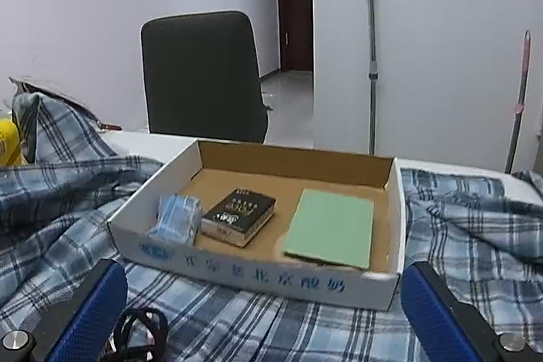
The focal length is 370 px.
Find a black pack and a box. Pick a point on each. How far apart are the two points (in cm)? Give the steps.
Black pack: at (240, 214), depth ~ 33.8 cm
Box: at (262, 271), depth ~ 26.1 cm
Gap in the image plane ~ 3.7 cm
Depth gap = 33.8 - 26.1 = 7.7 cm
Distance = sqrt(gap in the image plane**2 + depth gap**2) = sqrt(3.7**2 + 7.7**2) = 8.5 cm
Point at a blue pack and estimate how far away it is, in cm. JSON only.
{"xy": [178, 217], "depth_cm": 32.2}
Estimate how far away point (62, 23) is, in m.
1.644
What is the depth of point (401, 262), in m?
0.239
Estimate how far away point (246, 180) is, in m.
0.431
